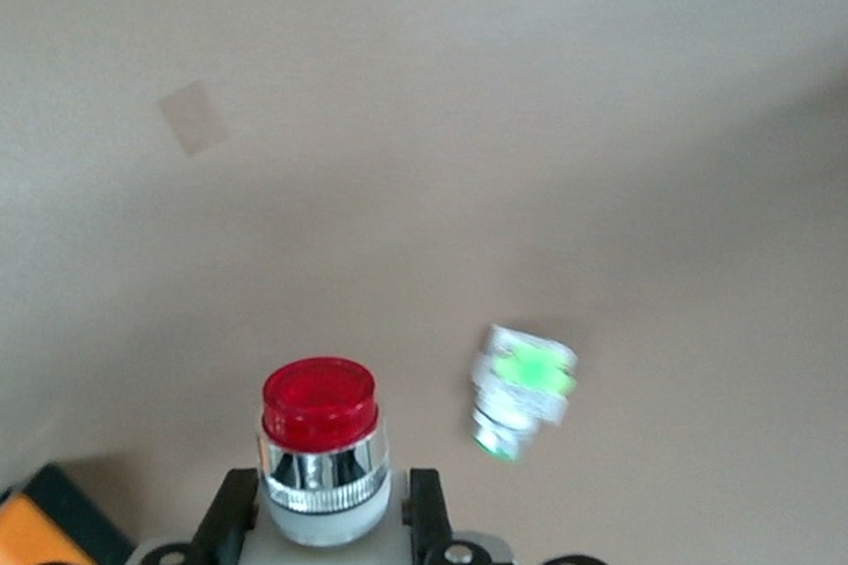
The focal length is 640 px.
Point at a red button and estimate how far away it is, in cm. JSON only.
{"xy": [320, 400], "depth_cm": 13.4}
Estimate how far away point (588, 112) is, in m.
0.304
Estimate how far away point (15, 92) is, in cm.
29.9
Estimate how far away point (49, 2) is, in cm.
28.8
